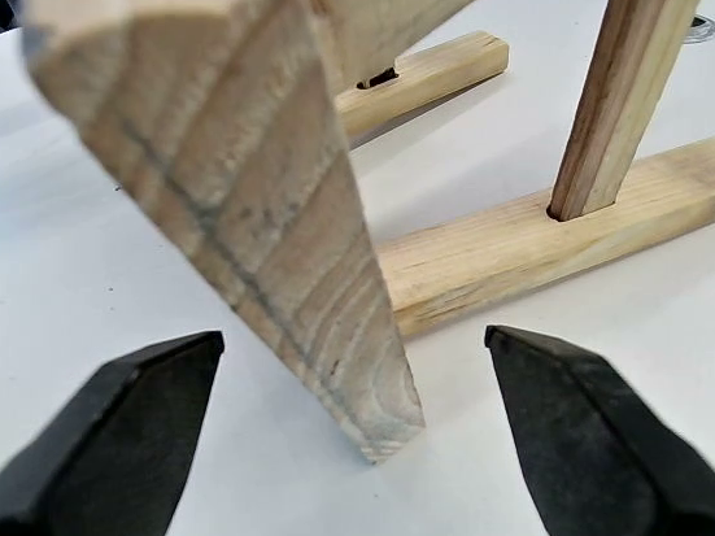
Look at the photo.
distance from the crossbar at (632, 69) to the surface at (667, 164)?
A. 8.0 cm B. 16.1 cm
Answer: A
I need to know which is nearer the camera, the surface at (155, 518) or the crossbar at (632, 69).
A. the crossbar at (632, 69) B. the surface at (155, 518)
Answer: B
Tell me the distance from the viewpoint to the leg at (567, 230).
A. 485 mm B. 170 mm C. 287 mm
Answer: B
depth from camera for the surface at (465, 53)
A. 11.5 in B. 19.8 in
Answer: A
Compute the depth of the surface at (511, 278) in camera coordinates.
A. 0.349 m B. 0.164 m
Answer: B
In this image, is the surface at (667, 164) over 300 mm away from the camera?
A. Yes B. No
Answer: B
